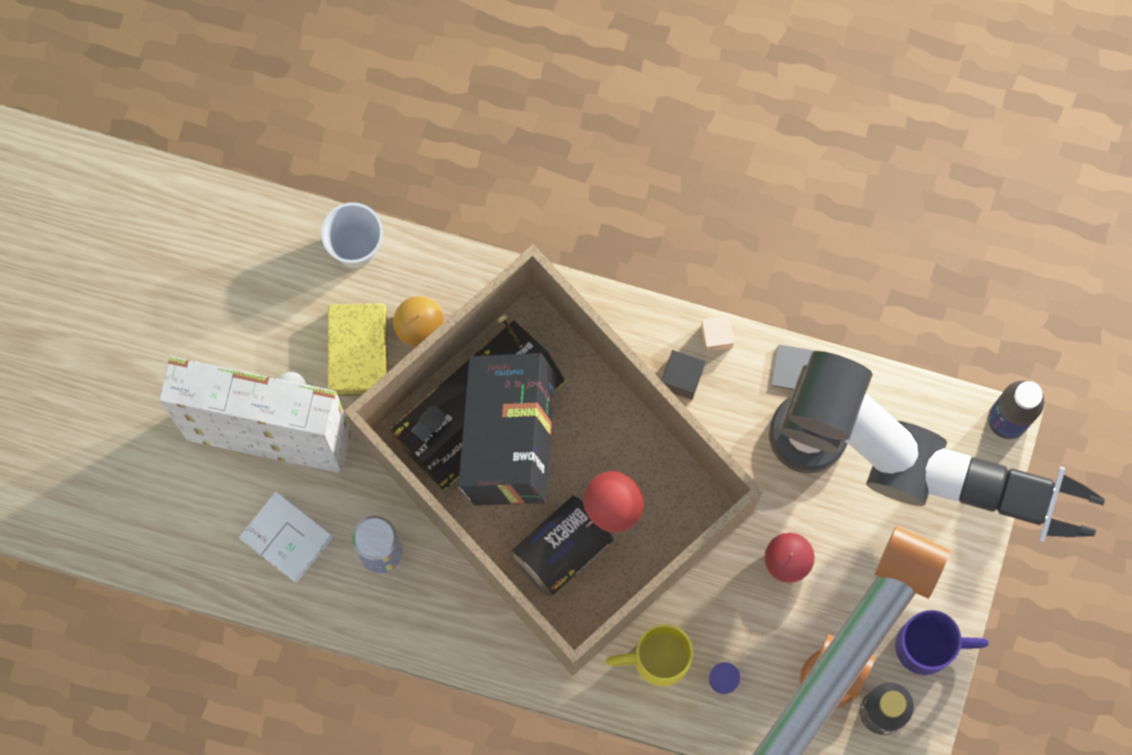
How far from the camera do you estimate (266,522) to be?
3.752 meters

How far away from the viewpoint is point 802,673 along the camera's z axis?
12.197 feet

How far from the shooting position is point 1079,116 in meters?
4.792

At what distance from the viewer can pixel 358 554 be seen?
3.661 metres

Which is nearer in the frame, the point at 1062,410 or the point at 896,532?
the point at 896,532

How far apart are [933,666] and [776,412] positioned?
36.1cm

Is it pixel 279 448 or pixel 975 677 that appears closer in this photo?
pixel 279 448

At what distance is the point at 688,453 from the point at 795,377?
162mm

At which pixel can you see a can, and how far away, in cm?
[560,546], 369.9 cm

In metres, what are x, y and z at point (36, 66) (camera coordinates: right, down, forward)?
(-0.821, -0.482, 4.800)

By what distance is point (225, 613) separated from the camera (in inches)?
148.04

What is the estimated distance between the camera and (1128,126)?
4.789 m

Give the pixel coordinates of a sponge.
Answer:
[355, 346]

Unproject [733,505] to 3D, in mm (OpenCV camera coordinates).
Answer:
(205, 156, 3784)

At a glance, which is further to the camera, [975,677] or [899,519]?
[975,677]

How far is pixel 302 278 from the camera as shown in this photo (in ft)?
12.591

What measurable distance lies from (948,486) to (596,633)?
1.471 feet

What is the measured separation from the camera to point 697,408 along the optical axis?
3.809 metres

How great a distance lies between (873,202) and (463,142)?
0.638 m
